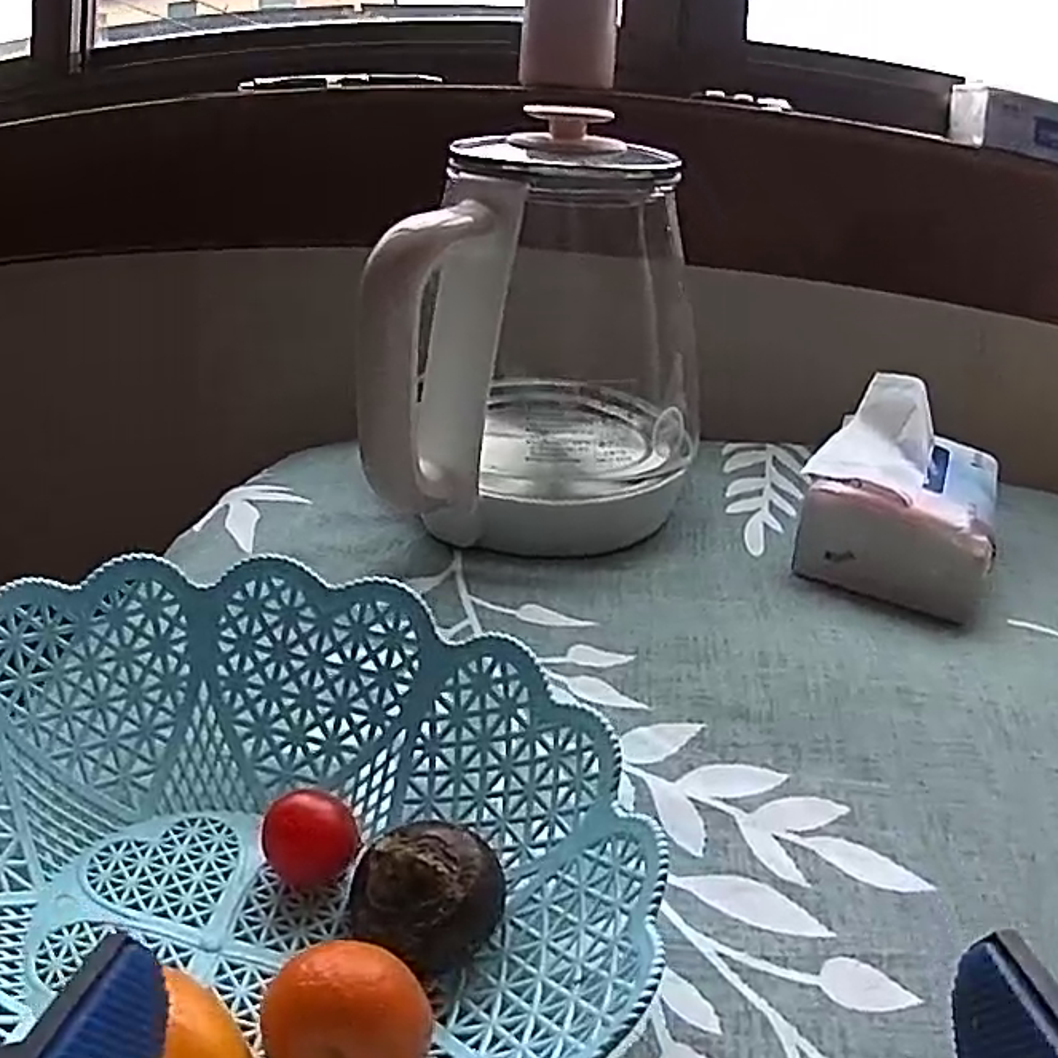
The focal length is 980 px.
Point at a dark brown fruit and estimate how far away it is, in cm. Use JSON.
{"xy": [423, 896], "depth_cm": 23.8}
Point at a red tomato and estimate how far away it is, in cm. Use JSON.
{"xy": [308, 832], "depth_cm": 25.3}
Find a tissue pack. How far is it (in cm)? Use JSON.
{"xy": [894, 506], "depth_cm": 42.9}
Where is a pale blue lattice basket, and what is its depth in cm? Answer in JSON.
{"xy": [69, 773], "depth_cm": 26.8}
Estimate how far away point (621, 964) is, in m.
0.210
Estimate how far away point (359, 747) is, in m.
0.295
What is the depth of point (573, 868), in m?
0.249
